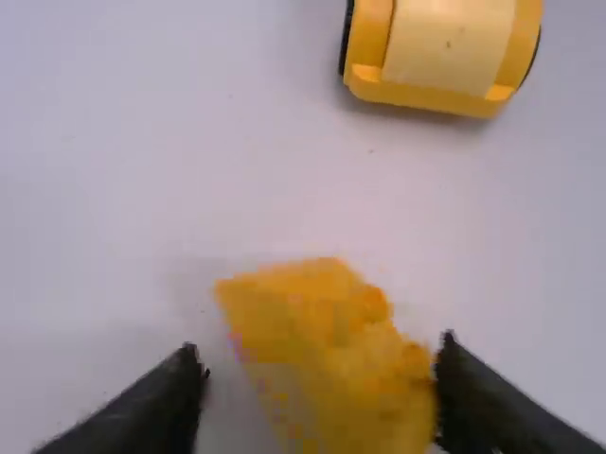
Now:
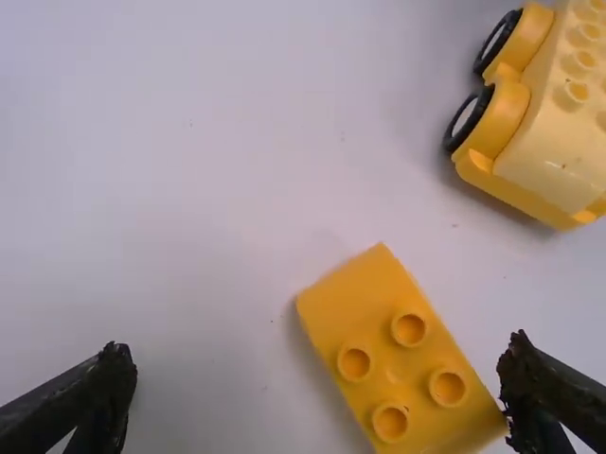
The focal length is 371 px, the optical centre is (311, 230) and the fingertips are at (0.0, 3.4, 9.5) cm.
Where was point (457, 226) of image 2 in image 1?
[375, 149]
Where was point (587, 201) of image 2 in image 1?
[492, 75]
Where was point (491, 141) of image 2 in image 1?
[370, 47]
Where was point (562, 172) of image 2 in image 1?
[450, 52]
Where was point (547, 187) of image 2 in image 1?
[444, 74]
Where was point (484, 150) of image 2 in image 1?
[368, 60]
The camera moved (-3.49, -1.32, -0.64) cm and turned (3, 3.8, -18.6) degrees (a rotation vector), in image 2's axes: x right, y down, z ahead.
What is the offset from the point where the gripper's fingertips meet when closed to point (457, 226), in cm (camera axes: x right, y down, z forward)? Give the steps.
In image 1: (375, 149)
Lens distortion: small
Corrected for the turn = (375, 149) rotated by (-3, -3.8, 18.6) degrees = (369, 190)
Shift in x = 369 − 457 = -88 px
Pixels from centre = 369 − 311 = 58 px
Depth = (focal length × move right − pixels from centre × move ahead) ÷ shift = (371 × (-3.49) − 58 × (-0.64)) ÷ (-88) = (-1294.79 − (-37.12)) ÷ (-88) = -1257.67 ÷ (-88) = 14.3 cm
Right of the camera = (x − centre x) × depth ÷ focal length = (457 − 311) × 14.3 ÷ 371 = 5.6 cm
Down from the camera = (y − centre y) × depth ÷ focal length = (226 − 230) × 14.3 ÷ 371 = -0.2 cm
From the fingertips = (right, down, depth) − fingertips = (5.6, -0.2, 14.3) − (0.0, 3.4, 9.5) = (5.6, -3.6, 4.8) cm
Is that point where the fingertips would close? no
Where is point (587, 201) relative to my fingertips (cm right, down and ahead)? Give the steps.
In image 1: (492, 75)
Lens distortion: small
Corrected for the turn = (492, 75) rotated by (-3, -3.8, 18.6) degrees = (495, 160)
Shift in x = 495 − 587 = -92 px
Pixels from centre = 495 − 311 = 184 px
Depth = (focal length × move right − pixels from centre × move ahead) ÷ shift = (371 × (-3.49) − 184 × (-0.64)) ÷ (-92) = (-1294.79 − (-117.76)) ÷ (-92) = -1177.03 ÷ (-92) = 12.8 cm
Right of the camera ≈ 9.7 cm
Down from the camera ≈ -1.0 cm
From the fingertips = (right, down, depth) − fingertips = (9.7, -1.0, 12.8) − (0.0, 3.4, 9.5) = (9.7, -4.4, 3.3) cm
Is that point where the fingertips would close? no
